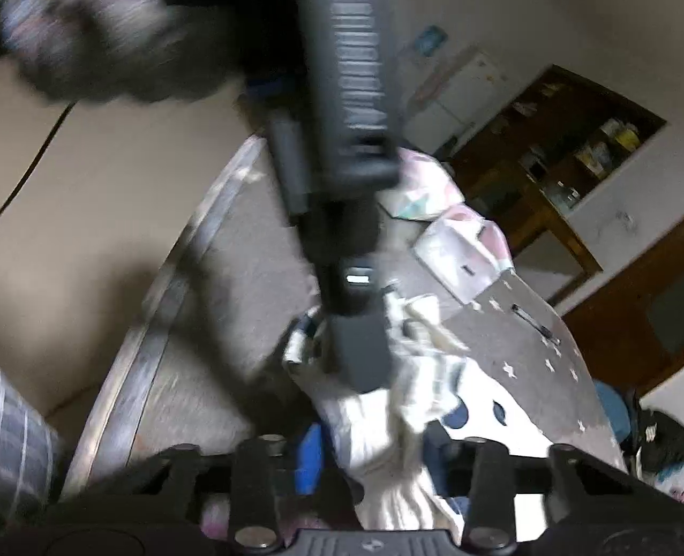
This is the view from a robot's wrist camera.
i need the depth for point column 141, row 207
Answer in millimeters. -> Approx. 1183 mm
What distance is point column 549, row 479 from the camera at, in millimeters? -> Approx. 72 mm
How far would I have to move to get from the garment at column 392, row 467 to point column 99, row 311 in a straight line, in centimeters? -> Approx. 96.8 cm
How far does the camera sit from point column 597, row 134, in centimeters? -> Approx. 309.2 cm
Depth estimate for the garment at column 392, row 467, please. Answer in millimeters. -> Approx. 121 mm
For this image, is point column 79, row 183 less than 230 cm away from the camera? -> Yes
